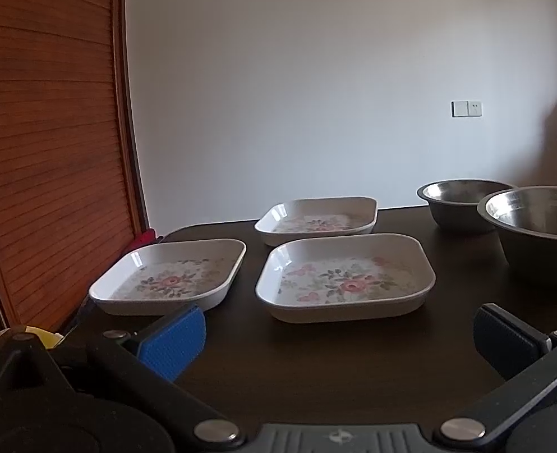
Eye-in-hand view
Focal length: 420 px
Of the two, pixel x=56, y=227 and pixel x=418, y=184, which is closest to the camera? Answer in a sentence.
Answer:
Pixel x=56, y=227 is closest.
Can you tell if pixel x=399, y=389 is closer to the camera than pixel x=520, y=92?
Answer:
yes
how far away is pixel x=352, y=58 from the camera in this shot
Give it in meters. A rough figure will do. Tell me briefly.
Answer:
About 2.0 metres.
